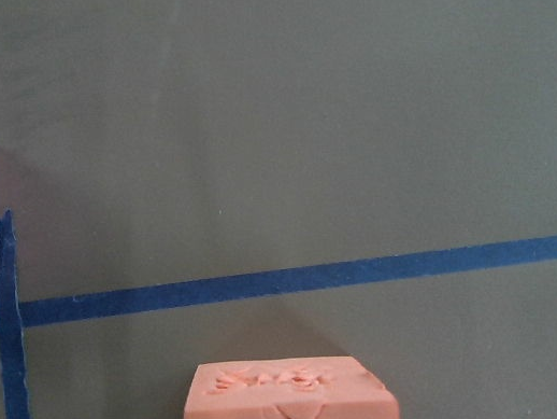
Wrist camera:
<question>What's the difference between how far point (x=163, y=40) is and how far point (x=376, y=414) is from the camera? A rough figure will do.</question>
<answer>Something like 58 mm.</answer>
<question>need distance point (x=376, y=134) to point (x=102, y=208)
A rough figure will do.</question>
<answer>Roughly 111 mm in a straight line.</answer>
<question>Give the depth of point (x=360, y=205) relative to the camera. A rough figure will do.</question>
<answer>It's about 197 mm away.</answer>
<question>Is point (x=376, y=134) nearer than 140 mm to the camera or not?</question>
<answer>Nope.</answer>
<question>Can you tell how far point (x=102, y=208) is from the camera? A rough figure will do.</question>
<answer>Looks like 191 mm.</answer>
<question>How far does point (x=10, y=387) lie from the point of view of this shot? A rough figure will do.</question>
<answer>Estimated at 184 mm.</answer>
